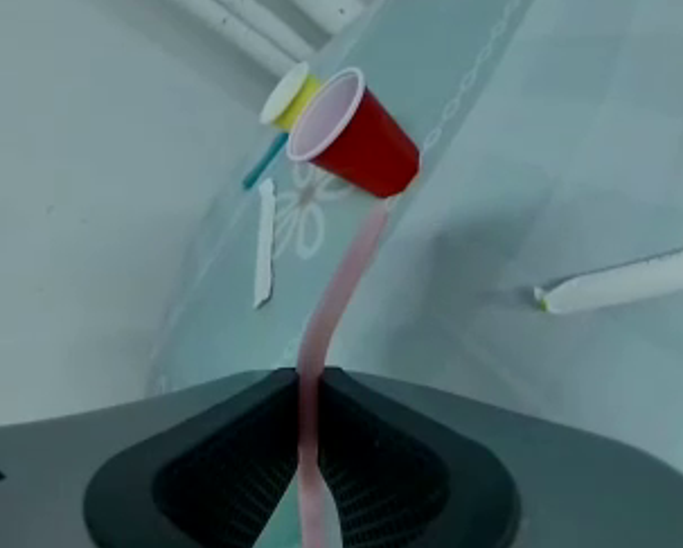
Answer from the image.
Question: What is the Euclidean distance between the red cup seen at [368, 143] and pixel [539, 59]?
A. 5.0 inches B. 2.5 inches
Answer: A

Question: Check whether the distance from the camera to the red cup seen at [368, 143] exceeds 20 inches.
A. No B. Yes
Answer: A

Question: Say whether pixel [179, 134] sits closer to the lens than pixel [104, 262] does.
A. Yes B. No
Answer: B

